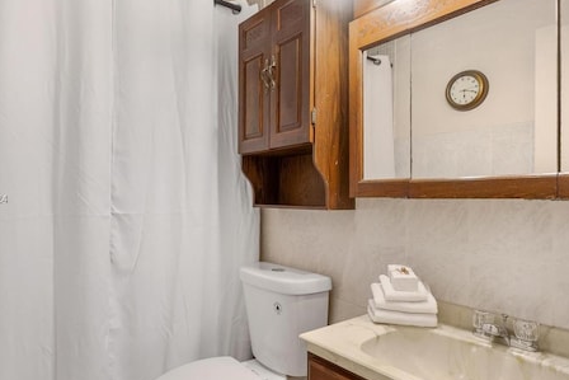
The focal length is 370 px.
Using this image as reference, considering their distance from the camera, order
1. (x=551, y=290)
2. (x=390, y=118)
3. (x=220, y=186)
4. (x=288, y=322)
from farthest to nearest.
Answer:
(x=220, y=186), (x=288, y=322), (x=390, y=118), (x=551, y=290)

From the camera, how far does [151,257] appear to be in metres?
1.53

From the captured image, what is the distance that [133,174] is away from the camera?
4.88 feet

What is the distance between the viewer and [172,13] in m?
1.61

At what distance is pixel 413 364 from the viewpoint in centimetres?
104

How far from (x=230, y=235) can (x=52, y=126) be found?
35.6 inches

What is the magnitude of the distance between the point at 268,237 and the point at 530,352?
3.80 ft

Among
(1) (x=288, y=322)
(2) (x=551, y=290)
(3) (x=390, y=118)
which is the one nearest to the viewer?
(2) (x=551, y=290)

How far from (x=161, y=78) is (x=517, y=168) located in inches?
52.5

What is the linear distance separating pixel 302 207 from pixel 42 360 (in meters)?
1.13

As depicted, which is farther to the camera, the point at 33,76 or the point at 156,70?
the point at 156,70

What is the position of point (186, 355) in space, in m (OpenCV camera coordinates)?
(-0.45, 0.75, 1.61)

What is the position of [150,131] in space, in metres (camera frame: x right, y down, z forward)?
(-0.58, -0.25, 1.54)

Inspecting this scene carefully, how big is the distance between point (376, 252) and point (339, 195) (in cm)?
24

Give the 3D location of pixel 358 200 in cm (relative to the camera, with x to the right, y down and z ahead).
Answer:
(27, 4, 140)

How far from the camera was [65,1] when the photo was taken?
1.35 meters

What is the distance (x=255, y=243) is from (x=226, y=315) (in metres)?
0.38

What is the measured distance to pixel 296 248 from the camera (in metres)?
1.69

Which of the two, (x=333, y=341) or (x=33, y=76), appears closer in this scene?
(x=333, y=341)

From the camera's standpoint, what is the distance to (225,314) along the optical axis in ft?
5.81

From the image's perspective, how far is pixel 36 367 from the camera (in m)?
1.27

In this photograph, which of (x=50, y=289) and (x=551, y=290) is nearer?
(x=551, y=290)

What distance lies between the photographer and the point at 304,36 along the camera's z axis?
1.31 meters
